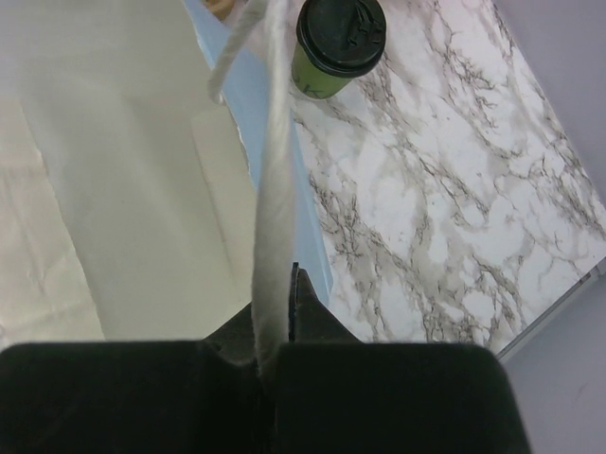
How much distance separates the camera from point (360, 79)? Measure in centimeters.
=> Looks like 48.0 cm.
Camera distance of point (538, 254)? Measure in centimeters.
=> Maybe 53.6 cm.
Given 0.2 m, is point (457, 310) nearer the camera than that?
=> No
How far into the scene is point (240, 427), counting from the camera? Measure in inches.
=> Roughly 2.2 in from the viewpoint.
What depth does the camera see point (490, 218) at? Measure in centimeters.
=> Approximately 51.9 cm.
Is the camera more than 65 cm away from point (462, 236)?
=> No
